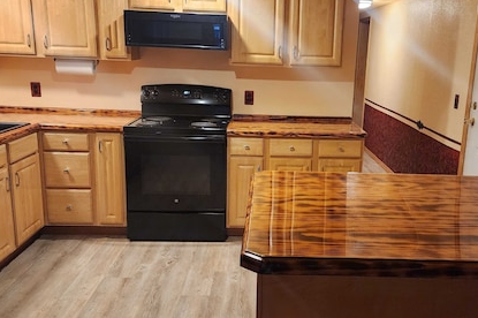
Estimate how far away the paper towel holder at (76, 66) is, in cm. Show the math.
Opposite edges: (54, 65), (96, 68)
True span: about 33.0 cm
Span in pixels = sqrt((96 - 54)^2 + (68 - 65)^2) = 42 px
Focal length: about 470 px
Distance = focal length * true span / span in pixels = 470 * 33.0 / 42 = 369.3 cm
